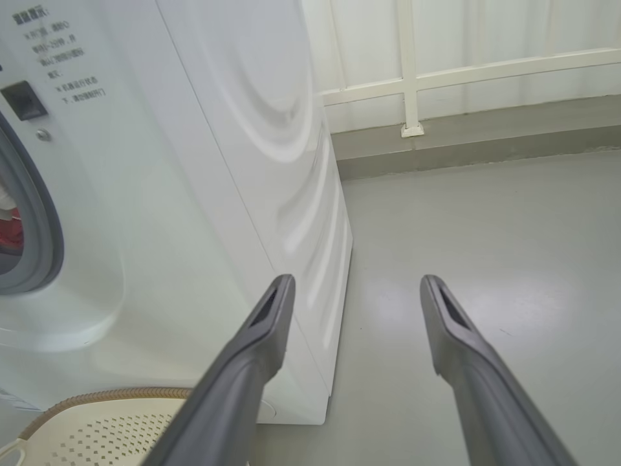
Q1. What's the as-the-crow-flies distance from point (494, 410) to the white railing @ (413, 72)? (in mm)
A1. The vector from point (494, 410) to the white railing @ (413, 72) has a length of 1151 millimetres.

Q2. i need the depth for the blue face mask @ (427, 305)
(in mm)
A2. I don't see any blue face mask in this image.

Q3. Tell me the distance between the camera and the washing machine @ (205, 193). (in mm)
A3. The distance from the camera to the washing machine @ (205, 193) is 239 millimetres.

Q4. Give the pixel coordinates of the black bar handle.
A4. No black bar handle in view, so I can't say.

